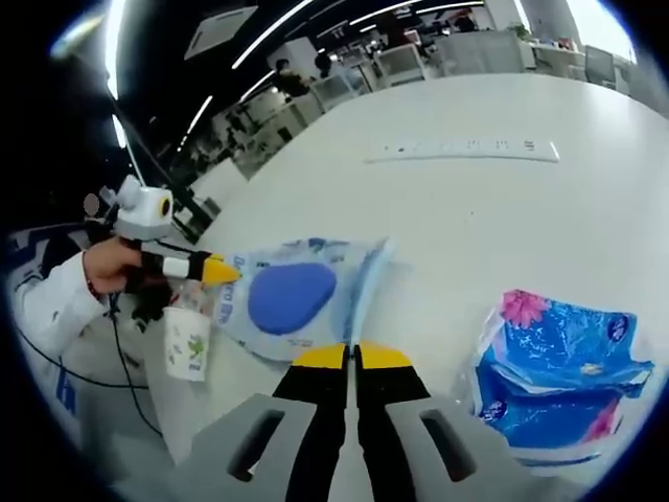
> How far back from the lens is the paper cup at (188,343), in centimeters?
The z-distance from the camera to the paper cup at (188,343) is 18.3 centimetres.
> How far apart, point to point, are the point at (250,100) and the paper cup at (188,343), in centimeters?
distance from the point at (250,100) to the paper cup at (188,343) is roughly 558.2 centimetres
> The point at (250,100) nearer to the lens than the point at (259,189)?
No.
> Need depth of the point at (192,116) from the camera. Answer in centimeters.
The distance between the camera and the point at (192,116) comes out to 365.7 centimetres.
> The point at (406,382) or the point at (410,78): which one is farther away from the camera?
Measured from the camera, the farther of the point at (406,382) and the point at (410,78) is the point at (410,78).
> The point at (259,189) to the point at (192,116), how far, in centimeters?
The point at (259,189) and the point at (192,116) sit about 549.7 centimetres from each other.
> I wonder if the point at (412,194) is further away from the camera than the point at (450,319).
Yes.
> I'd like to know the distance between the point at (412,194) and the point at (406,382). Answer in centimeters.
The real-world distance between the point at (412,194) and the point at (406,382) is approximately 21.2 centimetres.
